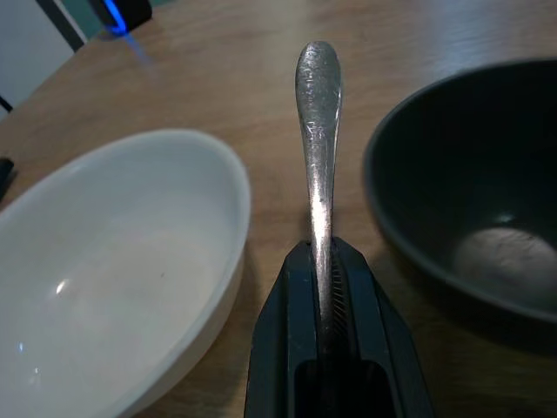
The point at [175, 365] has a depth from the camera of 9.3 cm.
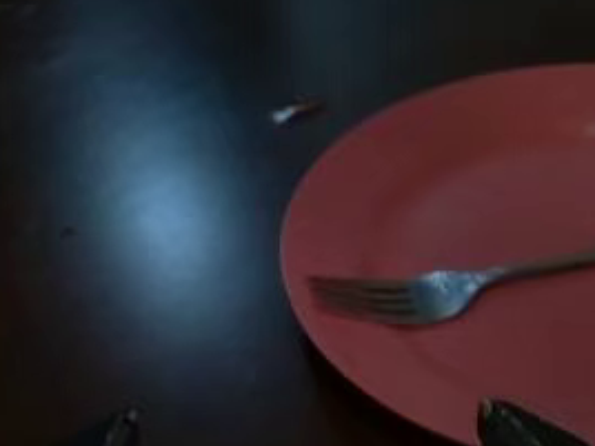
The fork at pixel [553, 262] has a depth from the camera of 31.6 cm.
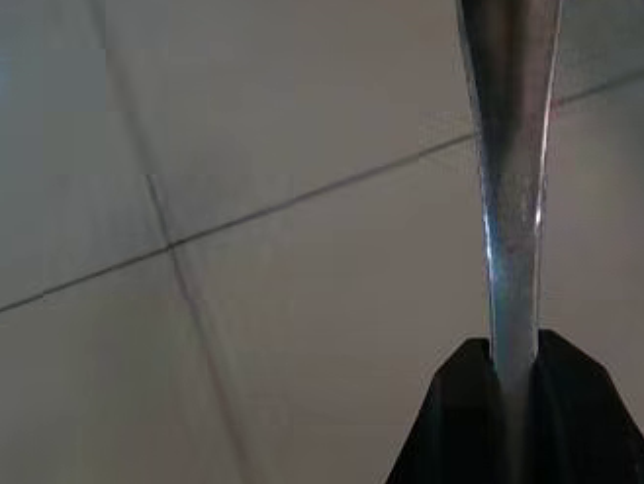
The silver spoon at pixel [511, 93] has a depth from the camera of 10.1 cm.
